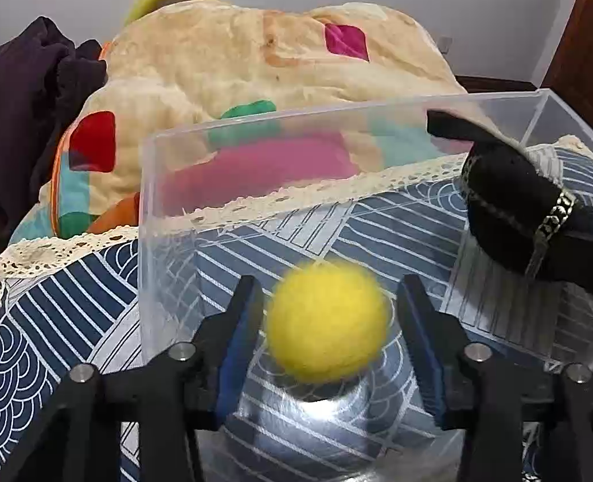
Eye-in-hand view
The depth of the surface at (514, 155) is 4.7 in.
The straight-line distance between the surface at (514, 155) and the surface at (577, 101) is 85.9 in.
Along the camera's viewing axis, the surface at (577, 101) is 57.5 in out.
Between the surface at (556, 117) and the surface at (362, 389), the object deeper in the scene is the surface at (556, 117).
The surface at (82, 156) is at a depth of 16.0 in.
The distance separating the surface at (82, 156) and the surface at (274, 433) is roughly 17.0 in.
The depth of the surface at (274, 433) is 5.6 in.
